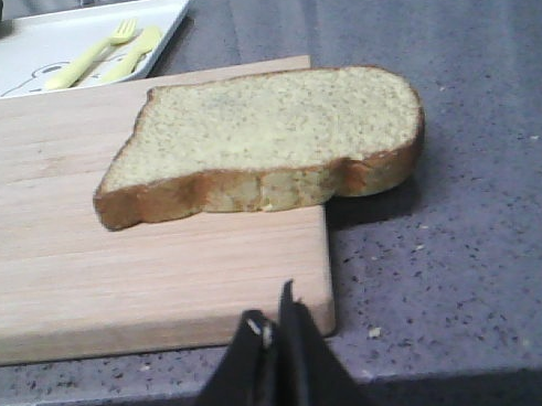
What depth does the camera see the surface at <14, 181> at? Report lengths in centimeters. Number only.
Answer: 28.5
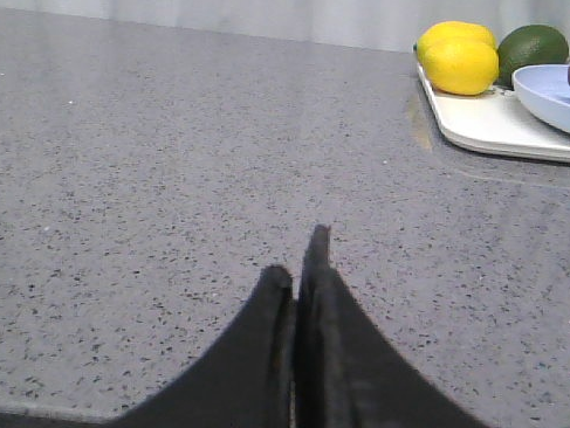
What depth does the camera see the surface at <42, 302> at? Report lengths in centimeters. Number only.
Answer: 24.3
